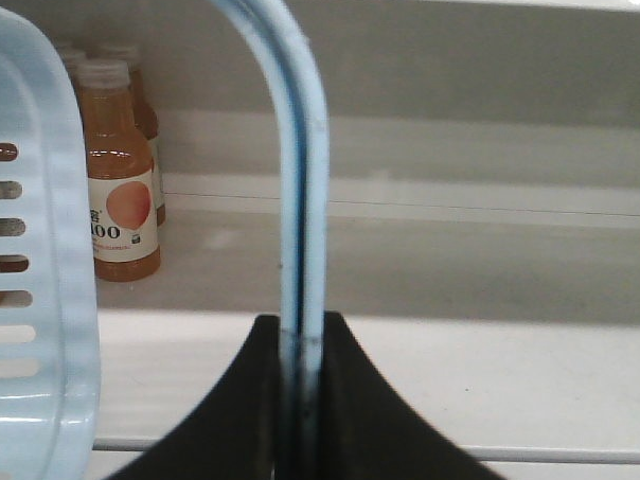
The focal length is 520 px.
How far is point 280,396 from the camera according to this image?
0.339 ft

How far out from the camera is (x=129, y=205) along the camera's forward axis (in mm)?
453

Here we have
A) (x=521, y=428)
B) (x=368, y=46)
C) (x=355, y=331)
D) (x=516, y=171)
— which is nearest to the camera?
(x=521, y=428)

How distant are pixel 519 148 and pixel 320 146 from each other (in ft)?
1.90

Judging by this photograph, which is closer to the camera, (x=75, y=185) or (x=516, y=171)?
(x=75, y=185)

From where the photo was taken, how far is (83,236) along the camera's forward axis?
0.723 ft

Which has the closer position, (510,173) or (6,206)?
(6,206)

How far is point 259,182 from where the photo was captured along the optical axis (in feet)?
2.07

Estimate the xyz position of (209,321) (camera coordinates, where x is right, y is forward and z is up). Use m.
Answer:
(-0.090, 0.430, -0.067)

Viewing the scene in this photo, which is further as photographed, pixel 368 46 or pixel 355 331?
pixel 368 46

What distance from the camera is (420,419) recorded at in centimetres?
8.4

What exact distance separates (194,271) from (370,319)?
16.8cm

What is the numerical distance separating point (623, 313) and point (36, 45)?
0.50m

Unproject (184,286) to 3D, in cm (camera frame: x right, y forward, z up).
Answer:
(-12.0, 46.6, -4.2)

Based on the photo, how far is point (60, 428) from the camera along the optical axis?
233mm

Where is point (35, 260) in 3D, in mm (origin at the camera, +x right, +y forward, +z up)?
(-121, 222, -9)

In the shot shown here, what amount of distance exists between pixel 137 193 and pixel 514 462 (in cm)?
35.8

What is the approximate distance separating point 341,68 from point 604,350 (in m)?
0.37

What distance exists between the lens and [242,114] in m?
0.60

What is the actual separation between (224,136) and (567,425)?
1.449ft

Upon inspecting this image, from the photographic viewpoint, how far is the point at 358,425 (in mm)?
81

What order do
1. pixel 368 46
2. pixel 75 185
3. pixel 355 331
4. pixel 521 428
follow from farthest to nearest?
pixel 368 46 > pixel 355 331 > pixel 521 428 > pixel 75 185

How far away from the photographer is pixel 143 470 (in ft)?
0.20
